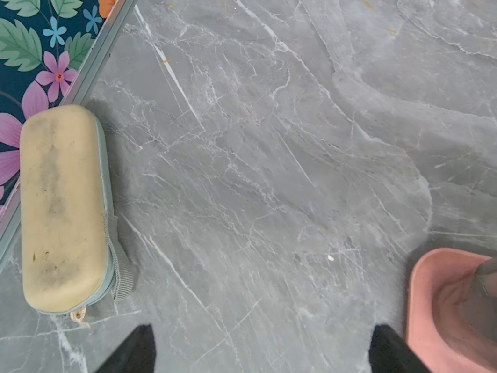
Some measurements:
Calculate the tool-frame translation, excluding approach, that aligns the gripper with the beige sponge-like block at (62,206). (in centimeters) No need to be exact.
Left by 17 centimeters, down by 6 centimeters.

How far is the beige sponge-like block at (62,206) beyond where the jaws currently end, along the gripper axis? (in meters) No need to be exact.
0.17 meters.

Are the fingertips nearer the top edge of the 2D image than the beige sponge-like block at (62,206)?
No.

